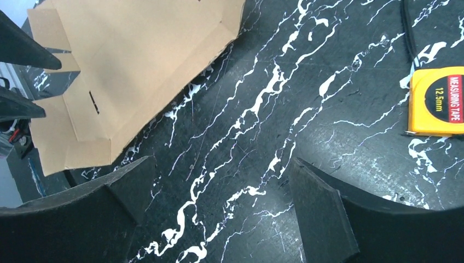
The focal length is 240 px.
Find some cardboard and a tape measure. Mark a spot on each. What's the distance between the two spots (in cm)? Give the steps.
Cardboard: pixel (144, 43), depth ≈ 39.8 cm
Tape measure: pixel (435, 84), depth ≈ 19.5 cm
Gap in the image plane ≈ 33.7 cm
Depth gap = 39.8 - 19.5 = 20.3 cm
Total distance = sqrt(gap in the image plane^2 + depth gap^2) = sqrt(33.7^2 + 20.3^2) = 39.3 cm
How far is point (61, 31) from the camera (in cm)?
52.1
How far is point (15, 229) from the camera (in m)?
0.053
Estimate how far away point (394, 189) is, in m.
0.211
